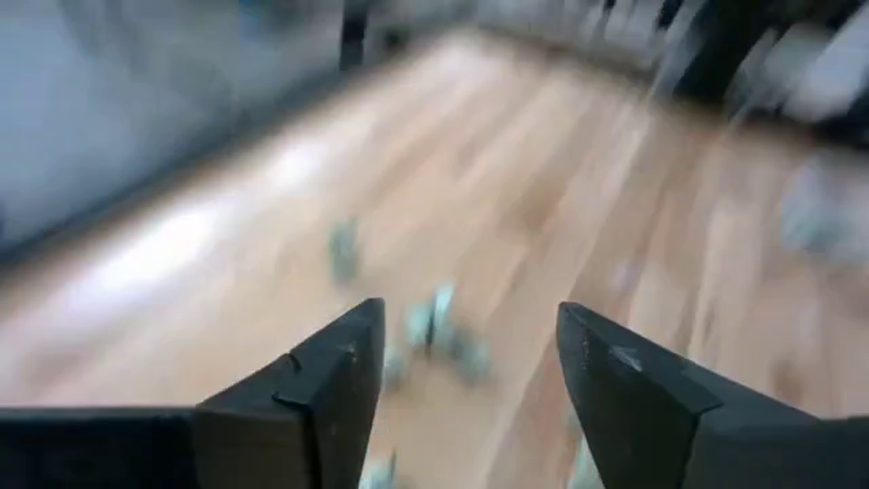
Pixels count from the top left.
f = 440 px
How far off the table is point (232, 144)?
0.0 cm

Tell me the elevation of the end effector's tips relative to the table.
15.9 cm

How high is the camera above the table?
25.0 cm

